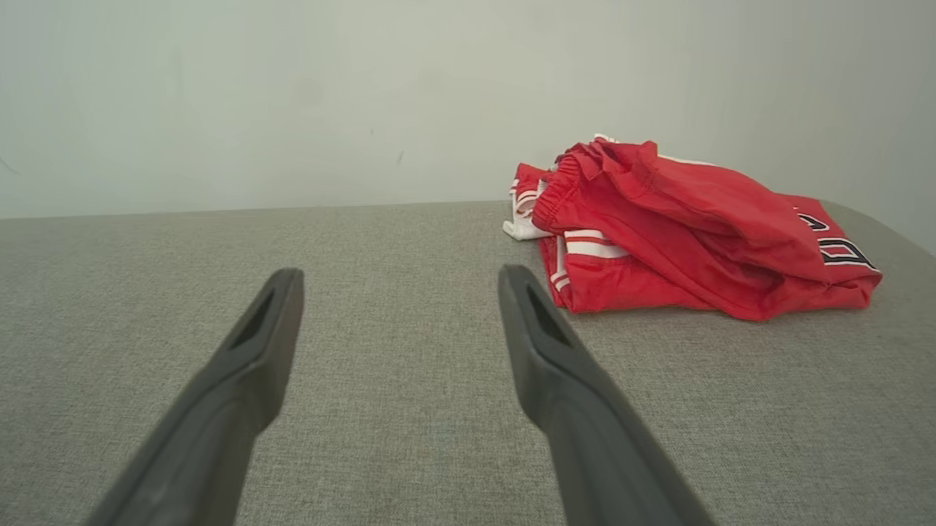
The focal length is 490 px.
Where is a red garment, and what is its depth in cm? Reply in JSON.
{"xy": [686, 237], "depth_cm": 26.9}
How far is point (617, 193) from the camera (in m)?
0.278
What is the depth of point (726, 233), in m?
0.260
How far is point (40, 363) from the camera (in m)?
0.277
